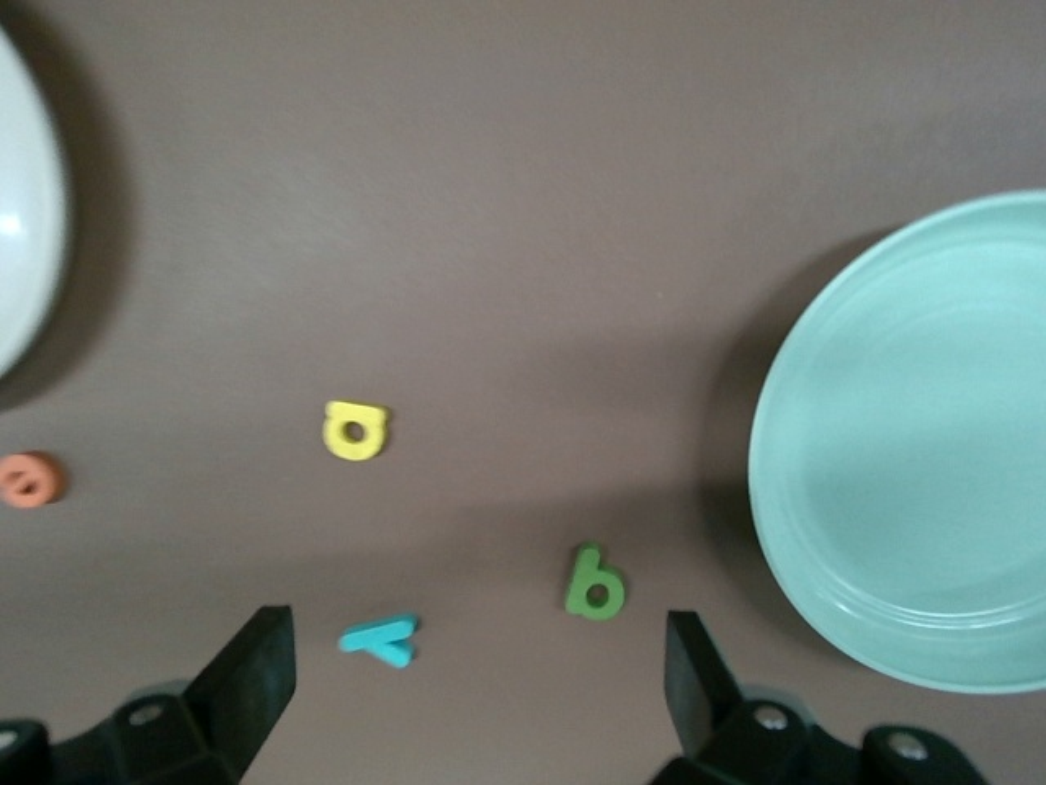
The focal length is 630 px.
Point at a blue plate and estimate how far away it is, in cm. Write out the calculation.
Pixel: (899, 450)
Edge pixels: (897, 233), (897, 676)
Size in the image = 676 - 233 = 443 px
Real size: about 18.0 cm
Distance from the camera = focal length * real size / size in the image = 630 * 18.0 / 443 = 25.6 cm
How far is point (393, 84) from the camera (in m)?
0.256
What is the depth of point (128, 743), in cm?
9.9
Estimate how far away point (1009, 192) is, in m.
0.250
